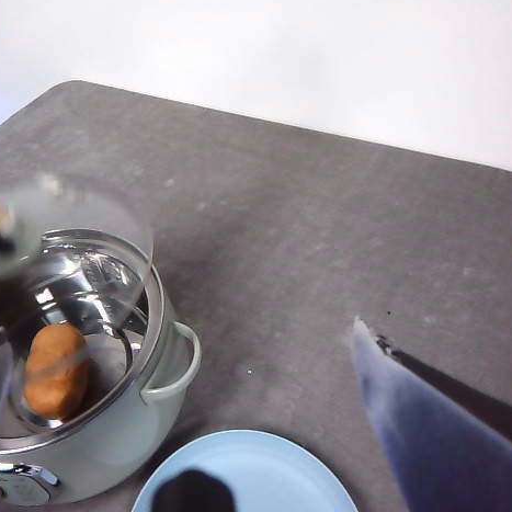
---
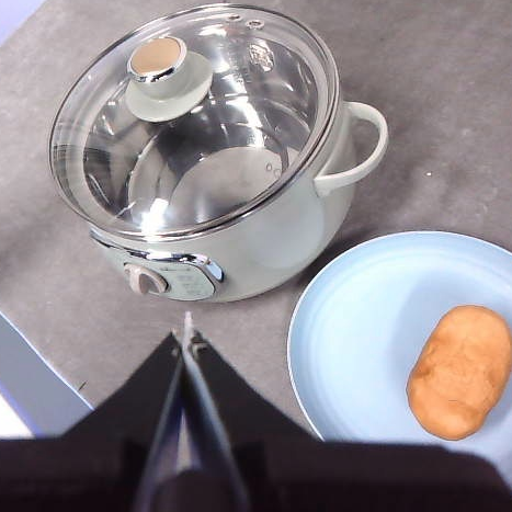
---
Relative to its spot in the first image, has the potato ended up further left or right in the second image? right
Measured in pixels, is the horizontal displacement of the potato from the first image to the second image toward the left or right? right
